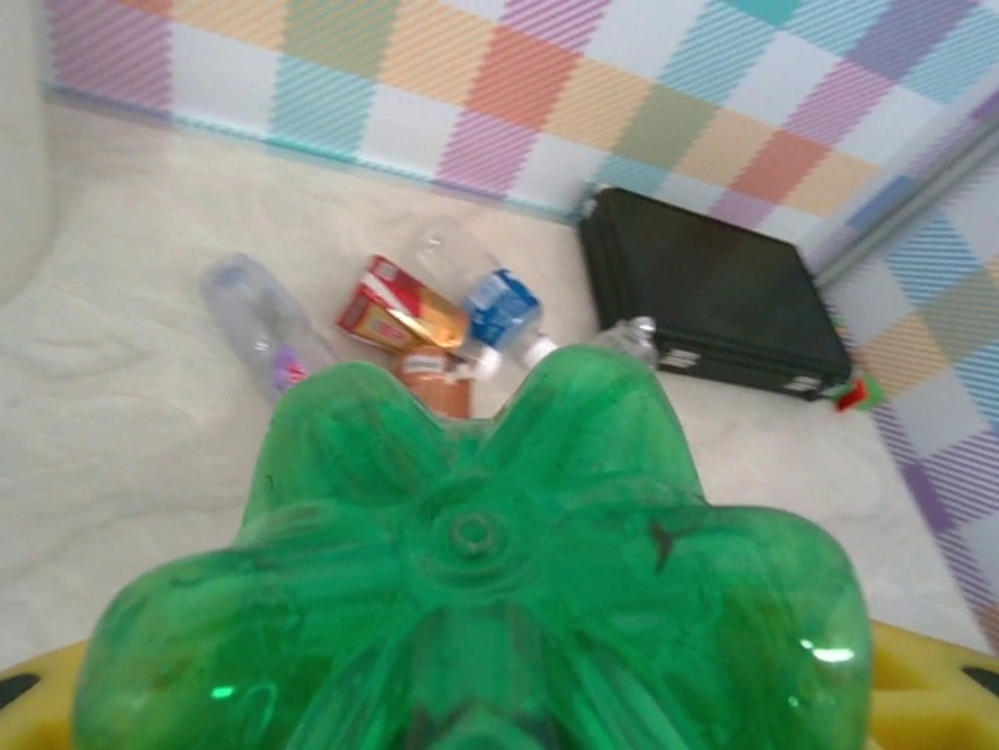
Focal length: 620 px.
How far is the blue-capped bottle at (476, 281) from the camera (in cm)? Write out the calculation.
Actual size: about 13.7 cm
Edges: (445, 219), (515, 359)
Size in pixels = sqrt((515 - 445)^2 + (359 - 219)^2) = 157 px
Distance from the camera = focal length * actual size / size in pixels = 620 * 13.7 / 157 = 54.1 cm
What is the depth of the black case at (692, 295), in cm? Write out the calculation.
Actual size: about 30.3 cm
Edges: (586, 261), (842, 344)
Size in pixels = sqrt((842 - 586)^2 + (344 - 261)^2) = 269 px
Distance from the camera = focal length * actual size / size in pixels = 620 * 30.3 / 269 = 69.8 cm
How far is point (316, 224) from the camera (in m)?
0.553
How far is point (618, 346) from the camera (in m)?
0.559
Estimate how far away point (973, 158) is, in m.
0.731
